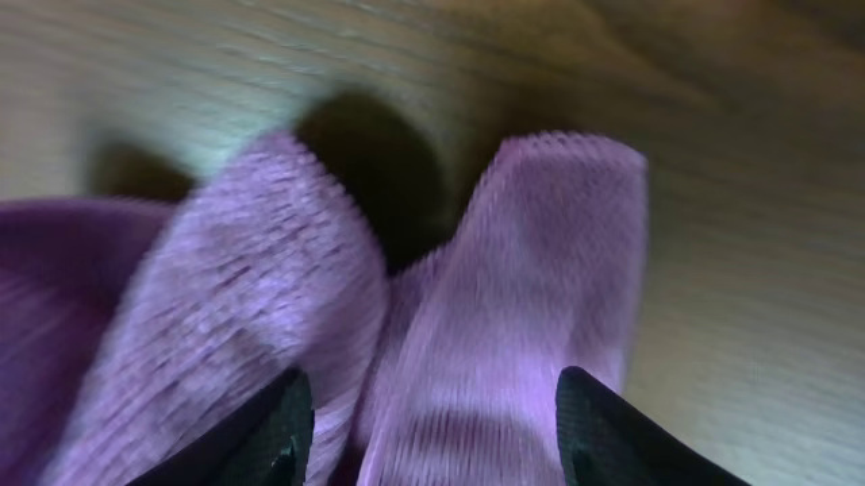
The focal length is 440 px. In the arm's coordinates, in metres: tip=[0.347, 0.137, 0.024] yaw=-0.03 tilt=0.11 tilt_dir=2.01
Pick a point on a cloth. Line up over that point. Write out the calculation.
Cloth: at (434, 348)
Spot straight below the gripper: (432, 344)
Gap right in the image ≈ 0.000 m
Gap up in the image ≈ -0.002 m
Image right, in the arm's axes = (cos(yaw), sin(yaw)) = (cos(-0.03), sin(-0.03)) = (1.000, -0.030)
Image up, in the arm's axes = (-sin(yaw), cos(yaw)) = (0.030, 1.000)
Move = gap right · image right + gap up · image up = 0.000 · (1.000, -0.030) + (-0.002) · (0.030, 1.000) = (0.000, -0.002) m
Goal = tip + move = (0.347, 0.137) + (0.000, -0.002) = (0.347, 0.135) m
Length of the move = √(0.000² + (-0.002)²) = 0.002 m
Lined up already (within 0.02 m)? 0.002 < 0.02, so yes
